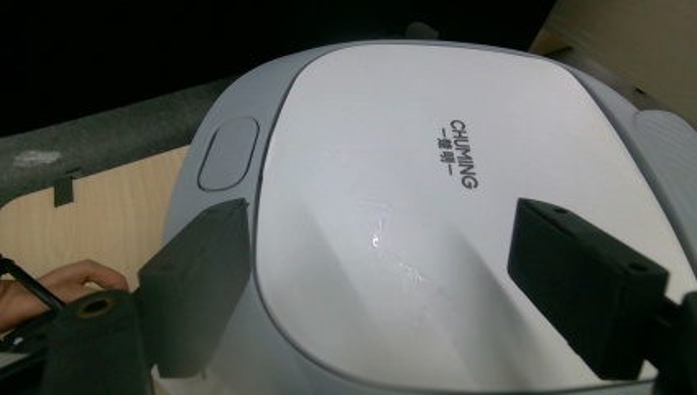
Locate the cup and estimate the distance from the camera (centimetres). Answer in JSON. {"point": null, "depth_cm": null}
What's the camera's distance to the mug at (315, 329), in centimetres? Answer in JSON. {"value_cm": null}
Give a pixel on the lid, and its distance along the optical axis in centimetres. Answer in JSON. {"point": [395, 165], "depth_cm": 13.9}
